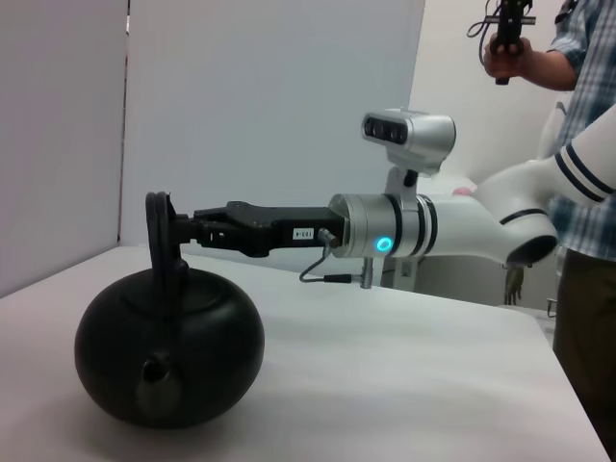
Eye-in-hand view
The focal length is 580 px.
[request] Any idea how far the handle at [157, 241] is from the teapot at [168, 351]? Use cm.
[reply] I'd say 7.5 centimetres.
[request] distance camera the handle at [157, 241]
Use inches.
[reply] About 15.7 inches from the camera.
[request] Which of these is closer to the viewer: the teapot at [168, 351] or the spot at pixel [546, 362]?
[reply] The teapot at [168, 351] sits closer.
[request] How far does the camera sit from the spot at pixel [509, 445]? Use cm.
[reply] Depth: 46.0 centimetres.
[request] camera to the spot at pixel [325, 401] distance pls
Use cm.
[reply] Depth: 49.2 centimetres.
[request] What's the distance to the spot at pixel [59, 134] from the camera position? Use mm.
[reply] That's 692 millimetres.
